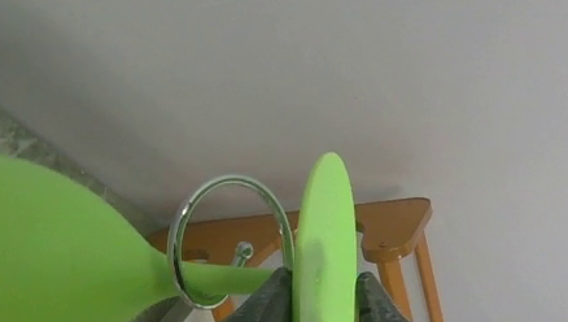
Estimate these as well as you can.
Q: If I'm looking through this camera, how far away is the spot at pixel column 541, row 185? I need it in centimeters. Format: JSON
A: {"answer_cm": 47.6}
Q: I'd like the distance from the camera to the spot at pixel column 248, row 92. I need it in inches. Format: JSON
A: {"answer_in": 17.4}
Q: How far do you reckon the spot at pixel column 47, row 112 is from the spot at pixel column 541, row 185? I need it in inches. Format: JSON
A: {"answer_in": 17.0}
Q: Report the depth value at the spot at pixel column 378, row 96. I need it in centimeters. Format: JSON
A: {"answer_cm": 42.1}
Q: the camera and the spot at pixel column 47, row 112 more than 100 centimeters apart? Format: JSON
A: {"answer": false}
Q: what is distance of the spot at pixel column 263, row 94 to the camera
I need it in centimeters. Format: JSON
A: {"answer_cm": 43.9}
